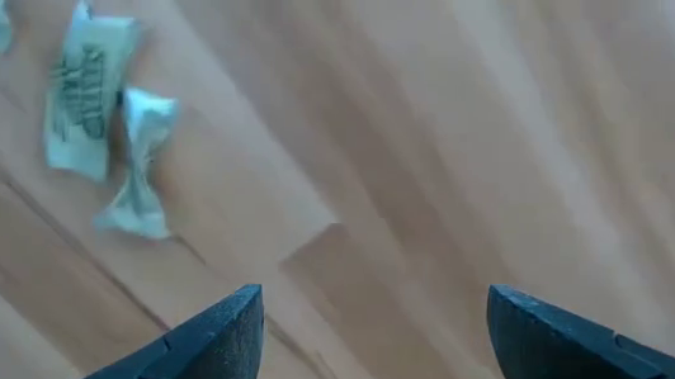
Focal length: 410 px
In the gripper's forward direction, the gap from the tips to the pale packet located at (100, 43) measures 7.0cm.
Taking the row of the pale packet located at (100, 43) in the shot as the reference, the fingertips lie below it.
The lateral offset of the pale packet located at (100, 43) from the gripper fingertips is 10.1cm to the left.
